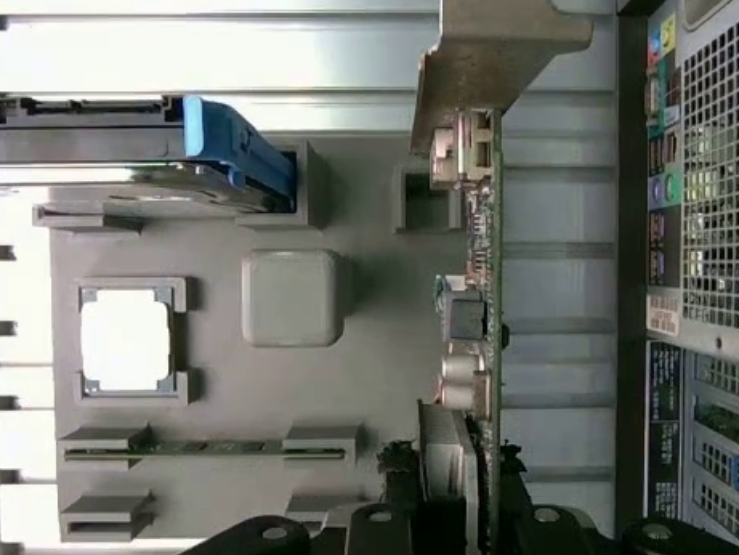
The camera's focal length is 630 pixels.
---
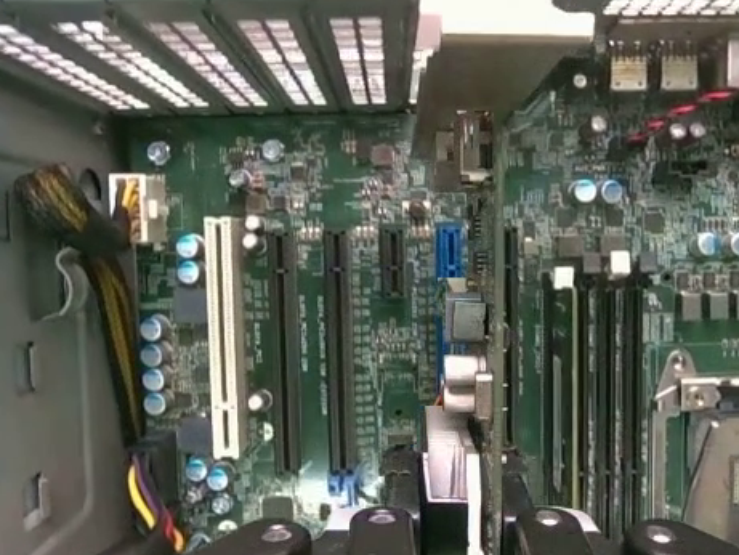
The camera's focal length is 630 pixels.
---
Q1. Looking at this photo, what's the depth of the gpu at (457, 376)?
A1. about 0.133 m

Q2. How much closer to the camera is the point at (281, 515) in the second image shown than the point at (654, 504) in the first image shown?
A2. 0.067 m

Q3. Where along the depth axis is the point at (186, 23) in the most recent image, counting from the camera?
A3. about 0.141 m

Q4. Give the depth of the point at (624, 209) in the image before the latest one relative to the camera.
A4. about 0.306 m

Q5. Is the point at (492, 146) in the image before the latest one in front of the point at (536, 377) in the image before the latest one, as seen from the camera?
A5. yes

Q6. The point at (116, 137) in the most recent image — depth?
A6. about 0.236 m

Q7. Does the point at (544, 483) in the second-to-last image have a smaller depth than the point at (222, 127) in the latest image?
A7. no

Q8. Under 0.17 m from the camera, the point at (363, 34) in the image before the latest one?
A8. no

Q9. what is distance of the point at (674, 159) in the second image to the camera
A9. about 0.228 m

